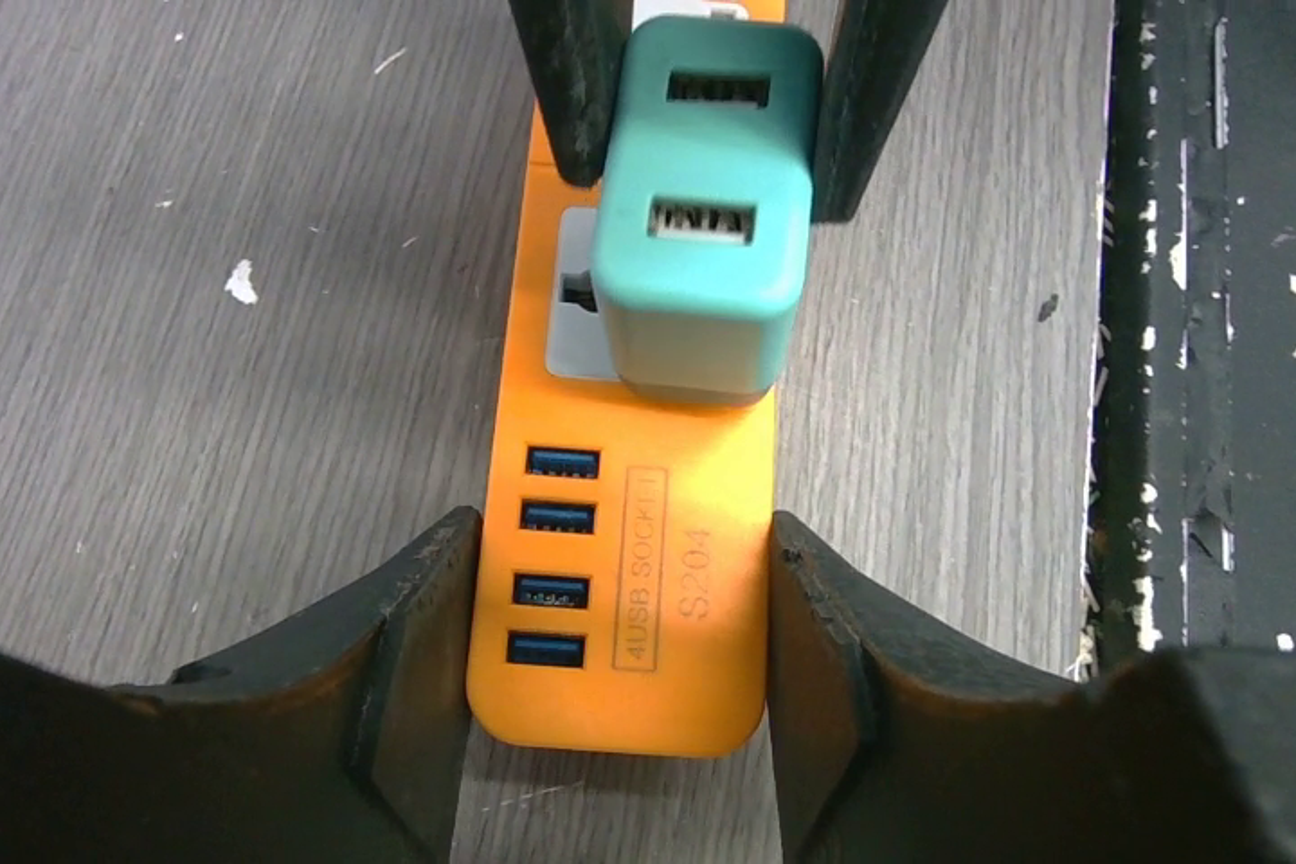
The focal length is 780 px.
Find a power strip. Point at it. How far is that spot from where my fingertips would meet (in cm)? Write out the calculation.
Where the fingertips would meet: at (616, 530), depth ≈ 14.9 cm
Power strip: at (621, 576), depth ≈ 12.6 cm
Forward = object depth - fingertip depth = 12.6 - 14.9 = -2.3 cm
Right of the fingertips ≈ 0.1 cm
Down from the fingertips ≈ 0.5 cm
Total distance = √(forward² + right² + down²) = √((-2.3)² + 0.1² + 0.5²) = 2.4 cm
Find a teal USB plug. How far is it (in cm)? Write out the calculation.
Position in the image: (701, 234)
Edges: (600, 201), (809, 220)
Size in the image = √((809 - 600)² + (220 - 201)²) = 210 px
Real size ≈ 2.5 cm
Depth = focal length × real size / size in the image = 780 × 2.5 / 210 = 9.3 cm
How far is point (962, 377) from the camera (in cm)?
17.3
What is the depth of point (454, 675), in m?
0.117
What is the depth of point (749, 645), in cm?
12.4
